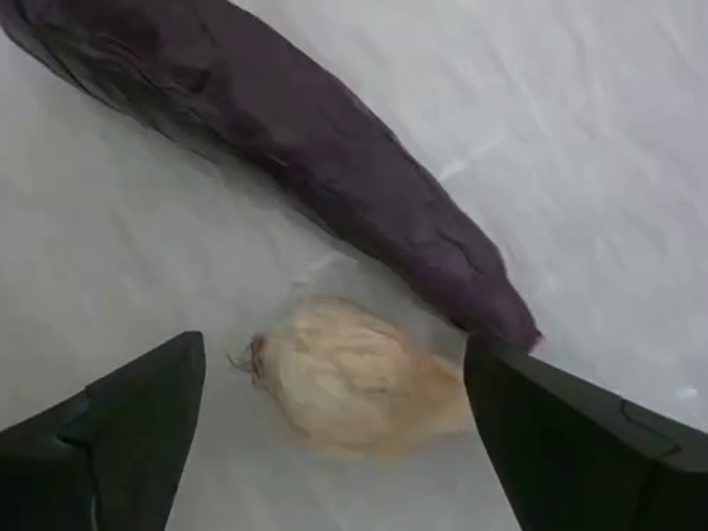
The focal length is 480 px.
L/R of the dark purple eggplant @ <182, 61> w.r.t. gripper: Left
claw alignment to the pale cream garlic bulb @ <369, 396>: 0.009 meters to the right, 0.018 meters down
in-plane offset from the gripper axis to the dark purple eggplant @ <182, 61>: 0.036 meters to the left, 0.062 meters up
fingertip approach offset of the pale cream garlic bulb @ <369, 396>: 0.008 meters
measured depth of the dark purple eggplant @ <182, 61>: 0.109 meters
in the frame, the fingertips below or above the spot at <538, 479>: Above
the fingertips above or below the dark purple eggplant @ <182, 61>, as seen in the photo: Below
